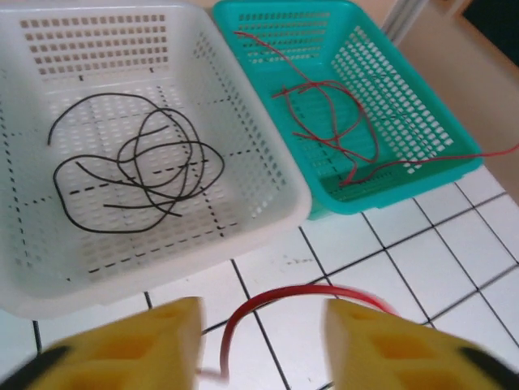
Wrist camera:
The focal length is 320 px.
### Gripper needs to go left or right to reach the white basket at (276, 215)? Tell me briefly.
The white basket at (276, 215)? right.

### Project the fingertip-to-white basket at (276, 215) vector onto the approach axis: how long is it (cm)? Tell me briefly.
21.0 centimetres from the fingertips.

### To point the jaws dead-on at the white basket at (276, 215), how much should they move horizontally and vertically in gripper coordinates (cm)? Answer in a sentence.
Shift 1.5 centimetres to the right and 8.7 centimetres down.

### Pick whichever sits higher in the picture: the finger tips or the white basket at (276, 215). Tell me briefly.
In the picture, the white basket at (276, 215) appears higher than the finger tips.

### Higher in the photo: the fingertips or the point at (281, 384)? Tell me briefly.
The fingertips are higher in the photo.

